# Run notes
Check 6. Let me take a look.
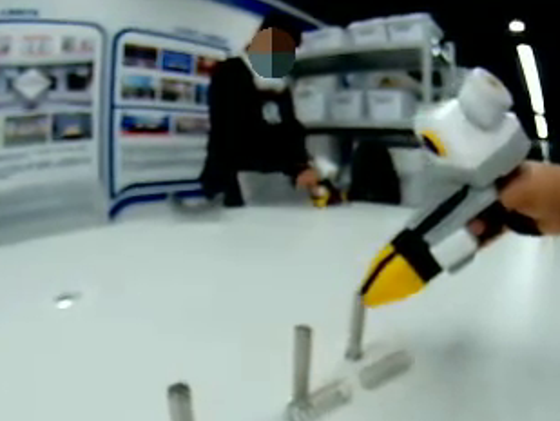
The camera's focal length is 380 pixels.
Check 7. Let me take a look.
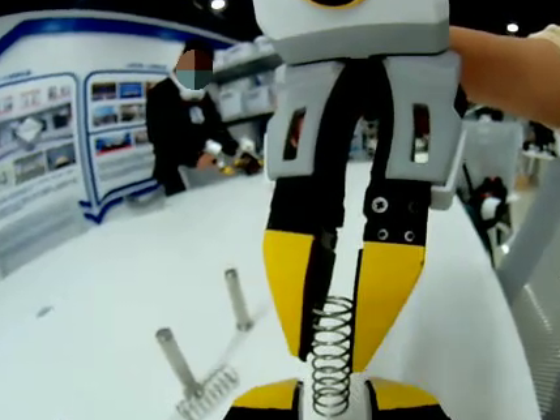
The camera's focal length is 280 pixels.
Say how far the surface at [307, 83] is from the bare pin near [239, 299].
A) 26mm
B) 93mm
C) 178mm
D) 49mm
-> C) 178mm
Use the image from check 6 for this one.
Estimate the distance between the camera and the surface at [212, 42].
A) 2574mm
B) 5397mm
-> A) 2574mm
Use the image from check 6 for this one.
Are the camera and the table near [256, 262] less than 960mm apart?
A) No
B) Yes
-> B) Yes
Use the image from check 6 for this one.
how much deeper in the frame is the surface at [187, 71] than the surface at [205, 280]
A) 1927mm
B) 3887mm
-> A) 1927mm
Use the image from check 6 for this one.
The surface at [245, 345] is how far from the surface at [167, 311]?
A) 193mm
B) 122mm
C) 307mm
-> B) 122mm
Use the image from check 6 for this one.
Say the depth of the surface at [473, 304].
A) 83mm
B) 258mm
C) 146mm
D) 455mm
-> D) 455mm
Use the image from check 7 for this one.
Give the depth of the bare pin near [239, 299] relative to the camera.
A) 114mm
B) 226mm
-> B) 226mm
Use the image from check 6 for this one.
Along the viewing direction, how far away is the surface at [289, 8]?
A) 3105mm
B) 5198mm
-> A) 3105mm
